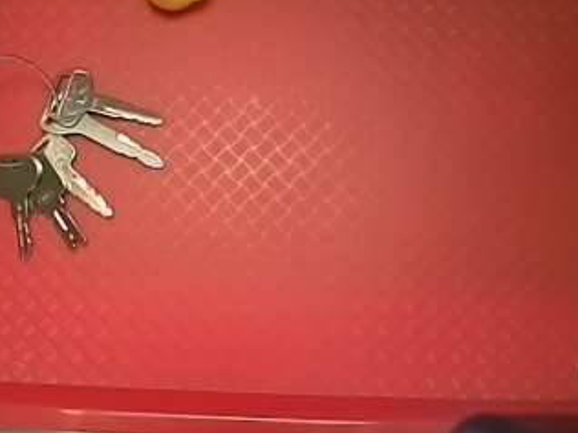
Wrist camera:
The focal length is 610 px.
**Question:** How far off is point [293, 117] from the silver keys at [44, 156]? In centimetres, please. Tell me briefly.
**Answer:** 12.1 cm or so.

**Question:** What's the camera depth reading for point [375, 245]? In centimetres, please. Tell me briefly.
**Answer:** About 29.3 cm from the camera.

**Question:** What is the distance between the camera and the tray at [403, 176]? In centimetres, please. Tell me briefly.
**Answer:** Around 29.9 cm.

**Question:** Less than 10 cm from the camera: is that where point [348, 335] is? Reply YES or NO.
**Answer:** NO

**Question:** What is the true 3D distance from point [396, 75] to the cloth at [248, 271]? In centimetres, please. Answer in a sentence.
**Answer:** I don't see the cloth anywhere in the frame.

